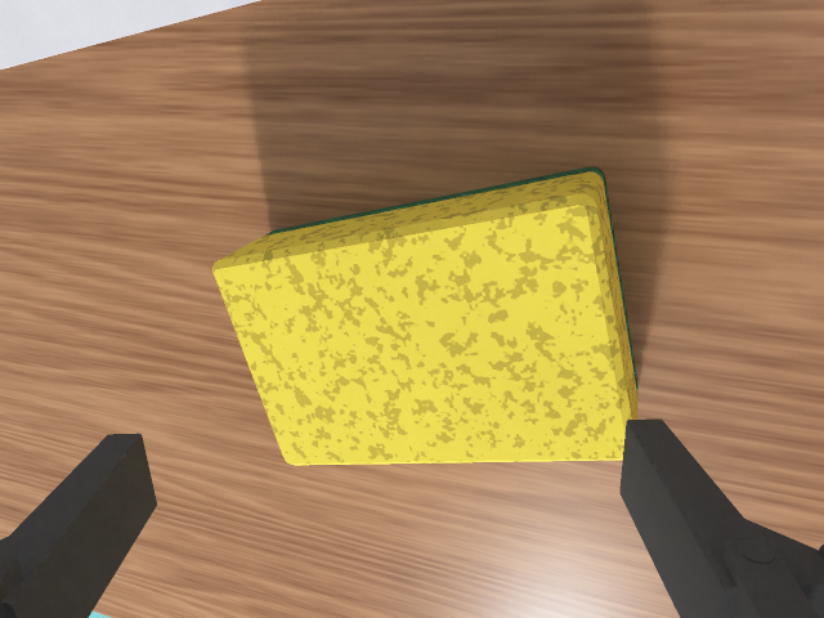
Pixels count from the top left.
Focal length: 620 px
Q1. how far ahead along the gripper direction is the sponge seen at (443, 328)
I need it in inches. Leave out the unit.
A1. 1.4

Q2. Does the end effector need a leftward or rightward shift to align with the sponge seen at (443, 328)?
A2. right

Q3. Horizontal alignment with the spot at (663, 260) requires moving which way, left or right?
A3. right

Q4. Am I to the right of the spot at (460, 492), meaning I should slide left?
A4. No

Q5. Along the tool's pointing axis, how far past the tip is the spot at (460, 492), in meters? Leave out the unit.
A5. 0.074

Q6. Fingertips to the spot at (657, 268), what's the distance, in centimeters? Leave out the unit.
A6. 9.3

